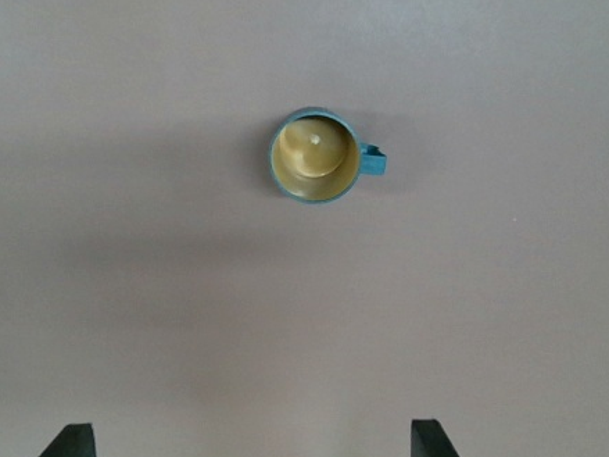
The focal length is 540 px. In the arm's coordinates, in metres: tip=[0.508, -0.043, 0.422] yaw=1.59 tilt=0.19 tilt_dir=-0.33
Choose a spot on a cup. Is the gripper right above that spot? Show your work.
Cup: at (318, 156)
Spot straight below the gripper: (301, 174)
Offset right in the image ≈ 0.018 m
Offset up in the image ≈ 0.019 m
Image right, in the arm's axes = (cos(yaw), sin(yaw)) = (cos(1.59), sin(1.59)) = (-0.019, 1.000)
Image up, in the arm's axes = (-sin(yaw), cos(yaw)) = (-1.000, -0.019)
Move = offset right × image right + offset up × image up = 0.018 × (-0.019, 1.000) + 0.019 × (-1.000, -0.019) = (-0.019, 0.018) m
New position = tip + move = (0.508, -0.043) + (-0.019, 0.018) = (0.489, -0.025) m
Distance to move = √((-0.019)² + 0.018²) = 0.026 m
Lined up (within 0.02 m)? 0.026 ≥ 0.02, so no
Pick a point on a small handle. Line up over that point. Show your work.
Small handle: at (373, 163)
Spot straight below the gripper: (301, 174)
Offset right in the image ≈ 0.071 m
Offset up in the image ≈ 0.020 m
Image right, in the arm's axes = (cos(yaw), sin(yaw)) = (cos(1.59), sin(1.59)) = (-0.019, 1.000)
Image up, in the arm's axes = (-sin(yaw), cos(yaw)) = (-1.000, -0.019)
Move = offset right × image right + offset up × image up = 0.071 × (-0.019, 1.000) + 0.020 × (-1.000, -0.019) = (-0.021, 0.071) m
New position = tip + move = (0.508, -0.043) + (-0.021, 0.071) = (0.487, 0.028) m
Distance to move = √((-0.021)² + 0.071²) = 0.074 m
Already lined up (within 0.02 m)? 0.074 ≥ 0.02, so no
